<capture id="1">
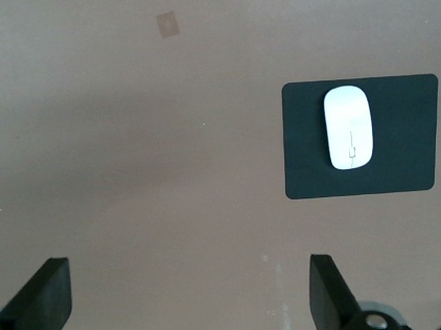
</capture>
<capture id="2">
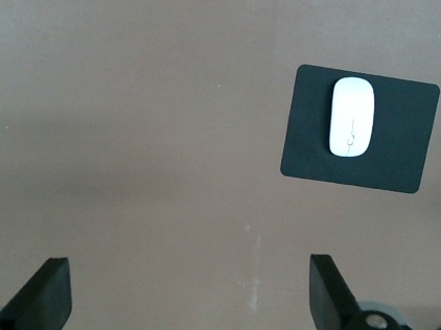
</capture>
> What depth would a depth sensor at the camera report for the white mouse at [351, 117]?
558mm
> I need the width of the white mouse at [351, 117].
59mm
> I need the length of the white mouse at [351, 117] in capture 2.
112mm
